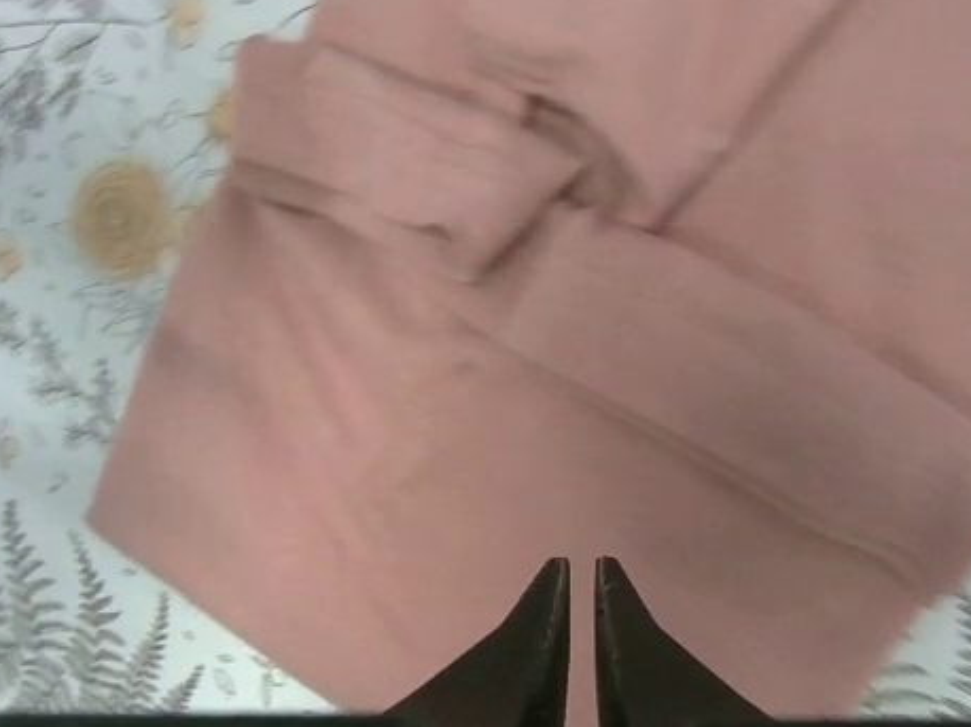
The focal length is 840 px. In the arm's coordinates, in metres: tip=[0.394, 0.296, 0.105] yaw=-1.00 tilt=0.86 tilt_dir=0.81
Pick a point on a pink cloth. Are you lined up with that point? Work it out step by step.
Pink cloth: at (683, 263)
Spot straight below the gripper: (665, 526)
Offset right in the picture ~ 0.009 m
Offset up in the picture ~ 0.067 m
Picture right, in the arm's axes = (cos(yaw), sin(yaw)) = (cos(-1.00), sin(-1.00)) = (0.540, -0.841)
Picture up, in the arm's axes = (-sin(yaw), cos(yaw)) = (0.841, 0.540)
Move = offset right * picture right + offset up * picture up = 0.009 * (0.540, -0.841) + 0.067 * (0.841, 0.540) = (0.061, 0.029) m
Target = tip + move = (0.394, 0.296) + (0.061, 0.029) = (0.455, 0.325) m
Distance to move = sqrt(0.061**2 + 0.029**2) = 0.068 m
Lined up (within 0.02 m)? 0.068 >= 0.02, so no
